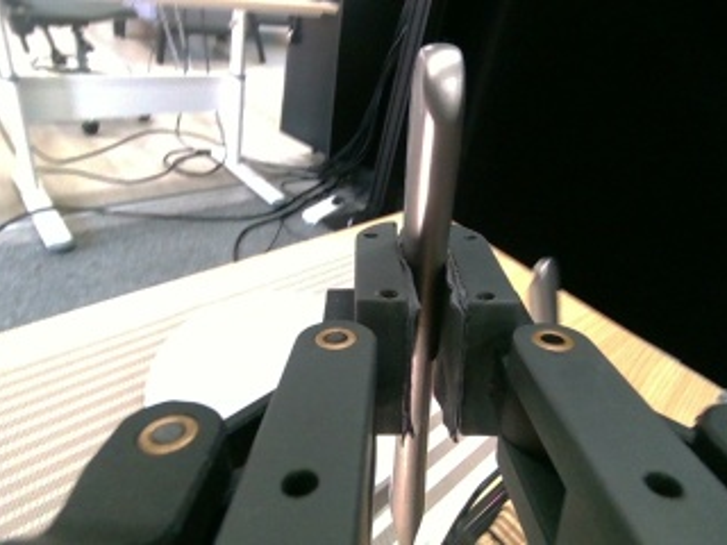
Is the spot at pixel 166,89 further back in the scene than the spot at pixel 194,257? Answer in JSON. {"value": true}
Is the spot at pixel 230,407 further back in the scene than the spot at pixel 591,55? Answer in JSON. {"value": false}
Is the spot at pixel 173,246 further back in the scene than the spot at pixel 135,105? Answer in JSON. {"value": false}
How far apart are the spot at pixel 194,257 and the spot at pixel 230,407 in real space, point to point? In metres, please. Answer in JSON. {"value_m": 1.33}
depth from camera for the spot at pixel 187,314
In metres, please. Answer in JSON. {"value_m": 0.48}
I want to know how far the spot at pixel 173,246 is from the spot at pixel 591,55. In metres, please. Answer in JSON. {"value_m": 1.35}
